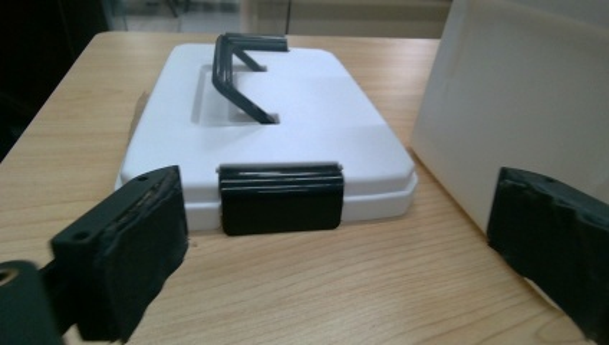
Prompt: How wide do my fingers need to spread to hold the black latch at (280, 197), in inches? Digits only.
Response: 1.4

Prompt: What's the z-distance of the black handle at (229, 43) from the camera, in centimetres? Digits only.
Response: 25.6

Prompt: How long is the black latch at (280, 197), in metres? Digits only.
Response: 0.065

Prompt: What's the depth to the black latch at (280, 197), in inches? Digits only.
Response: 6.5

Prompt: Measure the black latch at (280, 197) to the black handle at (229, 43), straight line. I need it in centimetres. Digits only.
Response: 15.7

